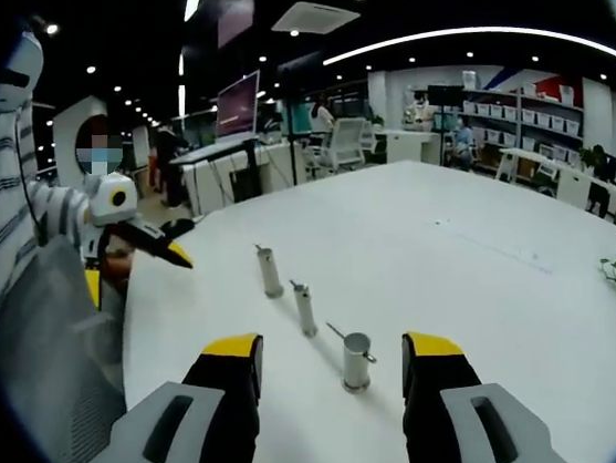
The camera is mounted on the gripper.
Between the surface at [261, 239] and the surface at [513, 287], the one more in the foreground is the surface at [513, 287].
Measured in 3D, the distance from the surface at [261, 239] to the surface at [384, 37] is 492.9 cm.
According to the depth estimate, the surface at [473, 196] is 55.8 cm from the camera.
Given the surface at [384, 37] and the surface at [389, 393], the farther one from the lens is the surface at [384, 37].
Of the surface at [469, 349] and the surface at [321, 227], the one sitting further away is the surface at [321, 227].
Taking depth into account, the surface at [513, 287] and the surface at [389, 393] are 24.2 cm apart.
